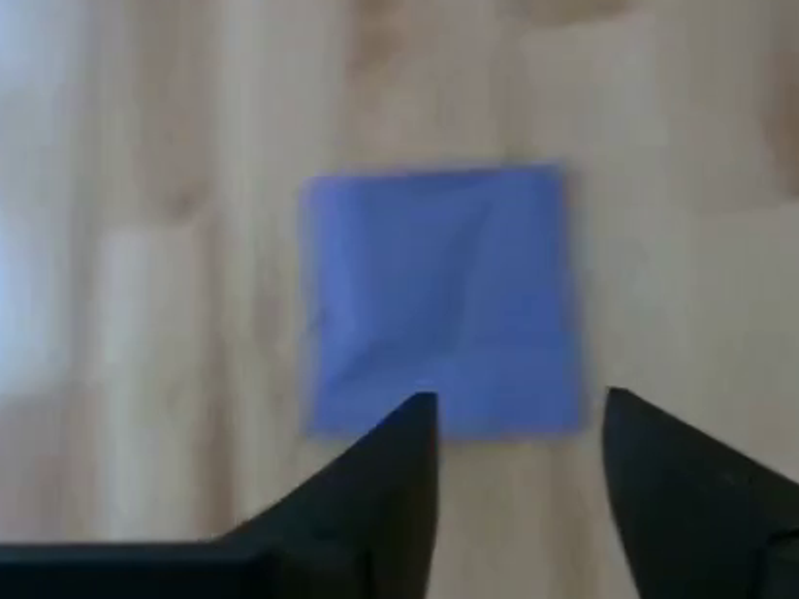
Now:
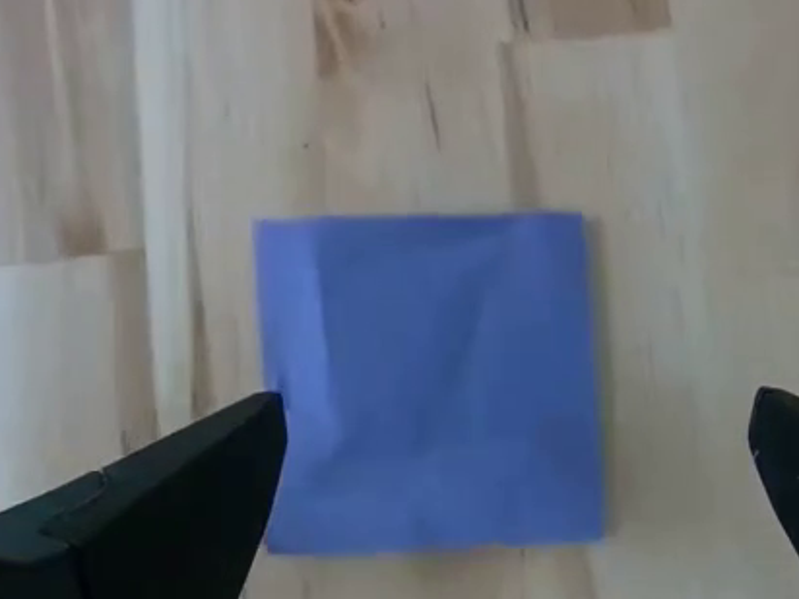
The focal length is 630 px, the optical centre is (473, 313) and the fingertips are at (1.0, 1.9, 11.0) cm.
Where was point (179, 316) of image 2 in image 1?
[247, 254]
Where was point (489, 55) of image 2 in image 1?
[486, 45]
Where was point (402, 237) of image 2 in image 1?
[415, 189]
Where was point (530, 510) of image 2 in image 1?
[516, 402]
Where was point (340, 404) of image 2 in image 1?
[368, 318]
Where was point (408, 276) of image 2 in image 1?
[419, 219]
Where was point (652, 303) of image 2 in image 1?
[620, 236]
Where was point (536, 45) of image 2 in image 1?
[523, 34]
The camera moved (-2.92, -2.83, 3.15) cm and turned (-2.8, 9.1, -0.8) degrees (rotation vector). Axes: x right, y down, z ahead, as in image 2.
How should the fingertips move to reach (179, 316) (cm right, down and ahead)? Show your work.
In image 1: (247, 254)
Lens distortion: small
With the camera's turn undone = (247, 254) rotated by (2.8, -9.1, 0.8) degrees = (125, 213)
Parallax in y = 213 - 316 = -103 px
Pixels from centre = 213 - 313 = -100 px
Depth = (focal length * move down - pixels from centre * move ahead) / parallax = (630 * (-2.83) - (-100) * 3.15) / (-103) = (-1782.9 - (-315)) / (-103) = -1467.9 / (-103) = 14.3 cm
Right of the camera = (x - centre x) * depth / focal length = (179 - 473) * 14.3 / 630 = -6.7 cm
Down from the camera = (y - centre y) * depth / focal length = (316 - 313) * 14.3 / 630 = 0.1 cm
Offset = (right, down, depth) - fingertips = (-6.7, 0.1, 14.3) - (1.0, 1.9, 11.0) = (-7.7, -1.8, 3.3) cm
Between the fingers? no
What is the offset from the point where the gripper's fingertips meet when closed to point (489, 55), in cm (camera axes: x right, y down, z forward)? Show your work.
In image 1: (486, 45)
Lens distortion: small
With the camera's turn undone = (486, 45) rotated by (2.8, -9.1, 0.8) degrees = (389, 5)
Parallax in x = 389 - 489 = -100 px
Pixels from centre = 389 - 473 = -84 px
Depth = (focal length * move right - pixels from centre * move ahead) / parallax = (630 * (-2.92) - (-84) * 3.15) / (-100) = (-1839.6 - (-264.6)) / (-100) = -1575 / (-100) = 15.8 cm
Right of the camera = (x - centre x) * depth / focal length = (489 - 473) * 15.8 / 630 = 0.4 cm
Down from the camera = (y - centre y) * depth / focal length = (55 - 313) * 15.8 / 630 = -6.5 cm
Offset = (right, down, depth) - fingertips = (0.4, -6.5, 15.8) - (1.0, 1.9, 11.0) = (-0.6, -8.4, 4.8) cm
Between the fingers? no
